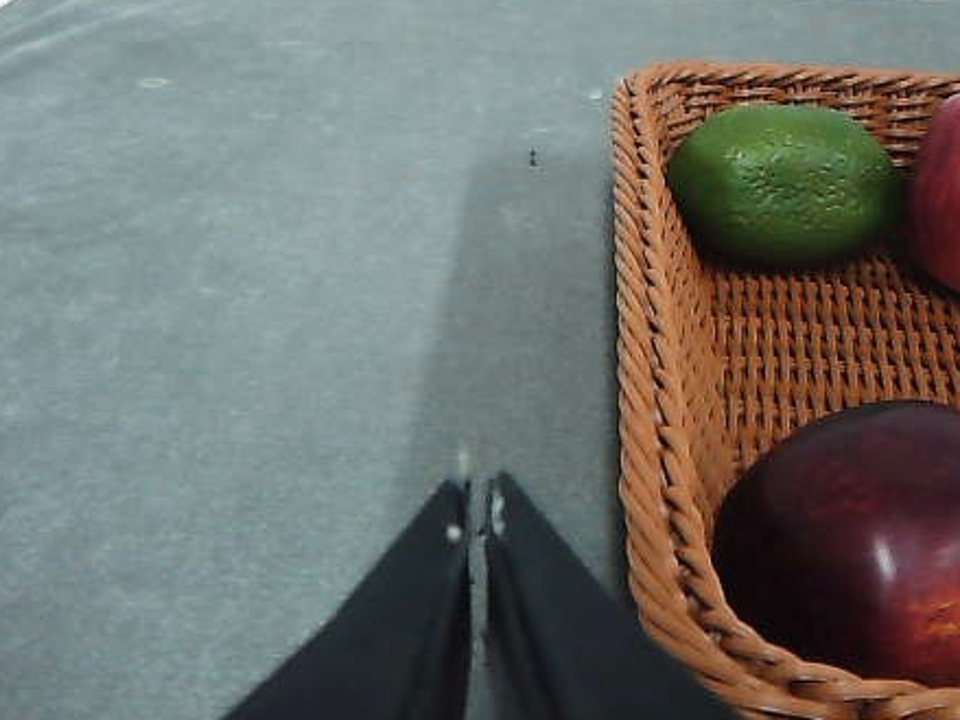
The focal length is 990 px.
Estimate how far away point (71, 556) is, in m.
0.267
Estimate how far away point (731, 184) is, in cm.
34.3
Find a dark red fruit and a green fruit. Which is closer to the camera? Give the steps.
Dark red fruit: at (895, 543), depth ~ 19.0 cm
Green fruit: at (786, 178), depth ~ 34.0 cm
Depths: 19.0 < 34.0
Closer: dark red fruit
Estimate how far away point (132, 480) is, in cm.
29.2
